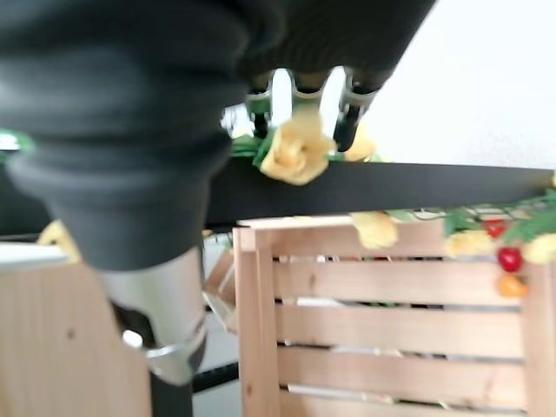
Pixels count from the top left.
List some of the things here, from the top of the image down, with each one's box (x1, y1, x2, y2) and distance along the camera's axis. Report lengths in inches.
1. yellow artificial flower: [260, 107, 335, 185]; 4.9 in
2. green leaf garland: [253, 129, 275, 169]; 5.4 in
3. green leaf garland: [232, 135, 262, 157]; 5.5 in
4. green leaf garland: [444, 208, 481, 237]; 9.4 in
5. green leaf garland: [503, 209, 556, 245]; 9.6 in
6. green leaf garland: [386, 209, 414, 222]; 8.1 in
7. red artificial cherry: [482, 220, 506, 239]; 9.8 in
8. yellow artificial flower: [37, 220, 82, 262]; 4.6 in
9. wooden crate: [234, 222, 556, 417]; 17.6 in
10. red artificial cherry: [497, 248, 522, 273]; 14.7 in
11. wooden crate: [0, 265, 151, 417]; 4.7 in
12. orange artificial fruit: [496, 273, 527, 298]; 14.7 in

